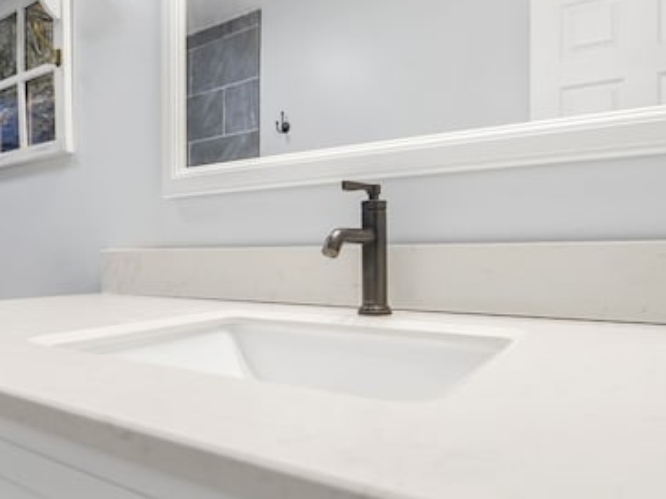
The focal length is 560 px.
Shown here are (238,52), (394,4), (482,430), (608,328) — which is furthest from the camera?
(238,52)

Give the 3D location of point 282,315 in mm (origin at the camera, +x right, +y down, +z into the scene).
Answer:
(-80, 106, 888)

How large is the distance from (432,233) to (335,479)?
68 cm

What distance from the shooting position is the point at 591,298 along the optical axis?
0.73 metres

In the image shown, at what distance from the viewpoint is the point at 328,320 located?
2.70 feet

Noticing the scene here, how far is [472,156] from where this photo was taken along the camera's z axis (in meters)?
0.86

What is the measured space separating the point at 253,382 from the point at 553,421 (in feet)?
0.72

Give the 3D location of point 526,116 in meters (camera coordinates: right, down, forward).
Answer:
(0.29, -0.20, 0.83)

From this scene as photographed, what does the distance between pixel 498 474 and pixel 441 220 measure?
0.66 m

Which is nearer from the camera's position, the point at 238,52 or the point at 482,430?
the point at 482,430

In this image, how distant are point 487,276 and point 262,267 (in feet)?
1.42

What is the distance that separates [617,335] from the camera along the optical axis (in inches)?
24.5

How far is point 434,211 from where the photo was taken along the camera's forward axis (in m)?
0.90

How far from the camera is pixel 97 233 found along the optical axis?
1410 mm

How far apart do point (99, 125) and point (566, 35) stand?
1.09 meters

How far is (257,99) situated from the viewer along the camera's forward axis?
112 centimetres

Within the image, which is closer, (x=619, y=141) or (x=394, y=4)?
(x=619, y=141)

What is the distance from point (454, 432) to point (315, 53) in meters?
0.88

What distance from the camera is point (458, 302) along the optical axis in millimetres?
841

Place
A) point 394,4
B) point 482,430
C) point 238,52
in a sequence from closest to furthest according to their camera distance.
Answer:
1. point 482,430
2. point 394,4
3. point 238,52

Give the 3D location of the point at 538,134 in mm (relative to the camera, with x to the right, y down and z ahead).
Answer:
(297, -165, 802)

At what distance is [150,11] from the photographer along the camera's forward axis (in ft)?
4.25

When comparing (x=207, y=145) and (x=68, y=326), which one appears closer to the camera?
(x=68, y=326)
